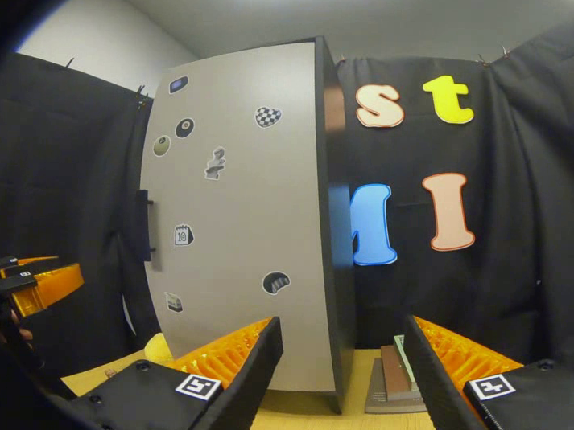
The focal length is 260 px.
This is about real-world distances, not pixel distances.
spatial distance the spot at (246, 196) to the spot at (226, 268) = 14.1 cm
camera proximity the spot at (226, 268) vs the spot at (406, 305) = The spot at (226, 268)
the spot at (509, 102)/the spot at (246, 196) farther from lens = The spot at (509, 102)
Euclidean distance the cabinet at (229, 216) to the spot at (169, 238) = 14.6 cm
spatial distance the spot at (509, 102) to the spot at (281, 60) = 88.3 cm
